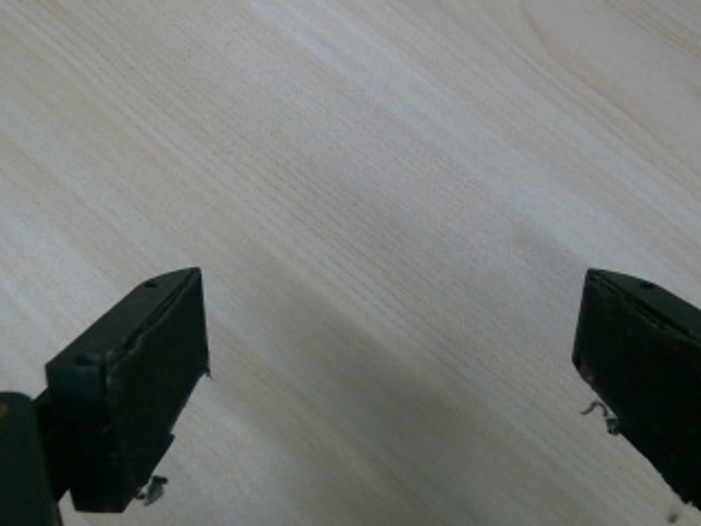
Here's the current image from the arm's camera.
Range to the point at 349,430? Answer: 13.1 centimeters
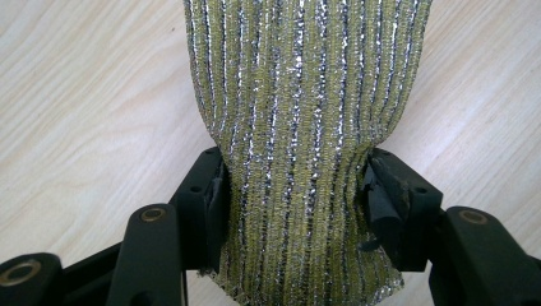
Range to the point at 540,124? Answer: 14.6 centimeters
